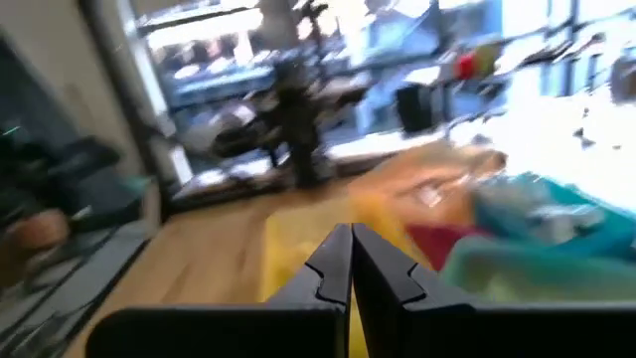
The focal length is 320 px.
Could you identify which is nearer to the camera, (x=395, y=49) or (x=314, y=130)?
(x=314, y=130)

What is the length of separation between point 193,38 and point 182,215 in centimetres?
329.2

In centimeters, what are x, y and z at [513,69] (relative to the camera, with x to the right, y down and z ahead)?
(135.0, -78.9, 229.2)

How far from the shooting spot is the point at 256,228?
65.0 centimetres

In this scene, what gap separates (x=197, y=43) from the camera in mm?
3465

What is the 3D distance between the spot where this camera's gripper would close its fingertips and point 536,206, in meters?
0.418

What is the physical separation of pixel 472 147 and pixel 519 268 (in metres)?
0.355

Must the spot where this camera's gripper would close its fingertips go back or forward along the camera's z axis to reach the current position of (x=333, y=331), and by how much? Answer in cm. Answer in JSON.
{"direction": "back", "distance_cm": 7.5}

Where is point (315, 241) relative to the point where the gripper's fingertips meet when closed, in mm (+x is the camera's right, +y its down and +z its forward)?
(-27, 87, 443)

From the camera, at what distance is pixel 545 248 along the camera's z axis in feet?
1.126

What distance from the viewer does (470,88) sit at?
11.146ft

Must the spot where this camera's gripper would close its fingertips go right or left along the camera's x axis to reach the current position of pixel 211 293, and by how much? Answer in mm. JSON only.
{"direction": "left", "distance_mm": 181}

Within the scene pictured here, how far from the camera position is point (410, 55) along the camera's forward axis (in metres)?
3.437

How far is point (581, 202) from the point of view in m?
0.412

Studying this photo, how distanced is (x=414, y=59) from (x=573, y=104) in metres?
1.771

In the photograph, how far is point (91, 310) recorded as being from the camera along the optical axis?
49.5 cm

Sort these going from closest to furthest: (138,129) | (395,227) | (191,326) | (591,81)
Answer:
(191,326) → (395,227) → (138,129) → (591,81)

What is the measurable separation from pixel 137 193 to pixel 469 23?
3638 millimetres

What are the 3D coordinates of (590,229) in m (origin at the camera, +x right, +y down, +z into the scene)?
(0.304, 0.057, 0.365)

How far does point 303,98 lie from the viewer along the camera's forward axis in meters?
0.615

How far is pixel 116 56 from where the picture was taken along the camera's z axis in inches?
25.70

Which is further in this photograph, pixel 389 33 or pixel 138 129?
pixel 389 33

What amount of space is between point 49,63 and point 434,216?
11.680 feet

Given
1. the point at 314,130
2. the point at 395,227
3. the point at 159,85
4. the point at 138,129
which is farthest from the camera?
the point at 159,85

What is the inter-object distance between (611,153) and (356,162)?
2.597 m

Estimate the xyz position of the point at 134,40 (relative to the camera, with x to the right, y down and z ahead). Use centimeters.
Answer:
(-193.2, -141.0, 323.9)

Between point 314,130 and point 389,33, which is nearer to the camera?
point 314,130
